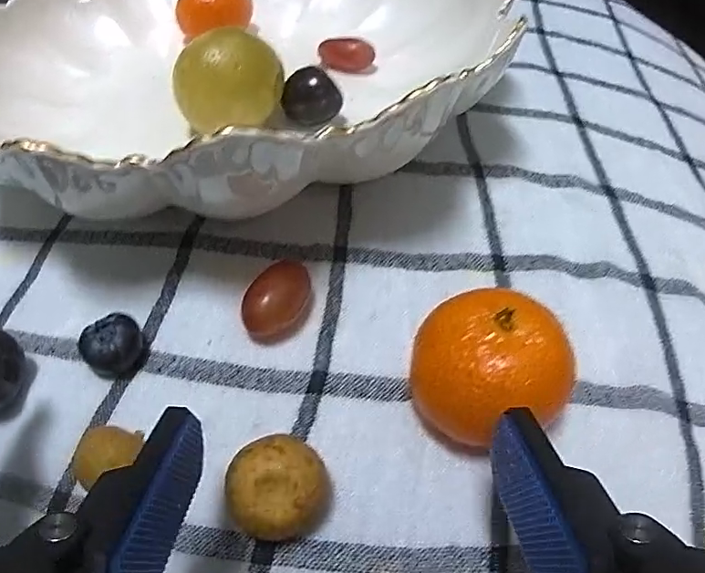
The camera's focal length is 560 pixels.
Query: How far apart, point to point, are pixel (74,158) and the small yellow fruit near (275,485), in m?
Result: 0.103
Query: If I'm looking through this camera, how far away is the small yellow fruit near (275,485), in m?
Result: 0.127
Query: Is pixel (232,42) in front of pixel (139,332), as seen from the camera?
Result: No
